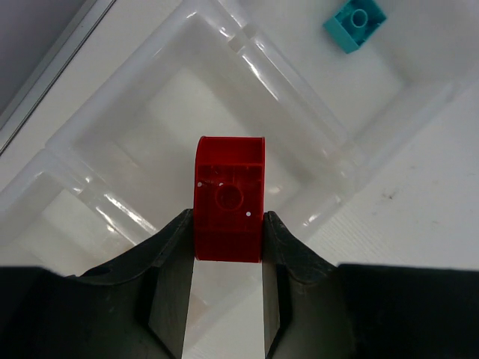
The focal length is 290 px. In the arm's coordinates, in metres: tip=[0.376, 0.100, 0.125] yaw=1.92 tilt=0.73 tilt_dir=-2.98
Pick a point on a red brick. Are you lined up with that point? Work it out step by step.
Red brick: pixel (230, 198)
Where the gripper would land if lowered vertically: (225, 217)
Error right in the picture ≈ 0.000 m
Error up in the picture ≈ 0.013 m
Picture right, in the arm's axes = (cos(yaw), sin(yaw)) = (cos(1.92), sin(1.92)) = (-0.342, 0.940)
Picture up, in the arm's axes = (-sin(yaw), cos(yaw)) = (-0.940, -0.342)
Move = error right × picture right + error up × picture up = 0.000 × (-0.342, 0.940) + 0.013 × (-0.940, -0.342) = (-0.012, -0.004) m
New position = tip + move = (0.376, 0.100) + (-0.012, -0.004) = (0.364, 0.096) m
Distance to move = √((-0.012)² + (-0.004)²) = 0.013 m
Lined up (within 0.02 m)? 0.013 < 0.02, so yes
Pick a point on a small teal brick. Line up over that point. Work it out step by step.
Small teal brick: pixel (356, 25)
Where the gripper would land if lowered vertically: (225, 217)
Error right in the picture ≈ 0.113 m
Error up in the picture ≈ 0.127 m
Picture right, in the arm's axes = (cos(yaw), sin(yaw)) = (cos(1.92), sin(1.92)) = (-0.342, 0.940)
Picture up, in the arm's axes = (-sin(yaw), cos(yaw)) = (-0.940, -0.342)
Move = error right × picture right + error up × picture up = 0.113 × (-0.342, 0.940) + 0.127 × (-0.940, -0.342) = (-0.158, 0.063) m
New position = tip + move = (0.376, 0.100) + (-0.158, 0.063) = (0.218, 0.163) m
Distance to move = √((-0.158)² + 0.063²) = 0.170 m
Lined up to begin with (within 0.02 m)? 0.170 ≥ 0.02, so no
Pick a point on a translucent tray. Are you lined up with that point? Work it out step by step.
Translucent tray: pixel (97, 112)
Where the gripper would land if lowered vertically: (225, 217)
Error right in the picture ≈ -0.068 m
Error up in the picture ≈ 0.053 m
Picture right, in the arm's axes = (cos(yaw), sin(yaw)) = (cos(1.92), sin(1.92)) = (-0.342, 0.940)
Picture up, in the arm's axes = (-sin(yaw), cos(yaw)) = (-0.940, -0.342)
Move = error right × picture right + error up × picture up = -0.068 × (-0.342, 0.940) + 0.053 × (-0.940, -0.342) = (-0.027, -0.082) m
New position = tip + move = (0.376, 0.100) + (-0.027, -0.082) = (0.349, 0.018) m
Distance to move = √((-0.027)² + (-0.082)²) = 0.086 m
Lined up (within 0.02 m)? 0.086 ≥ 0.02, so no
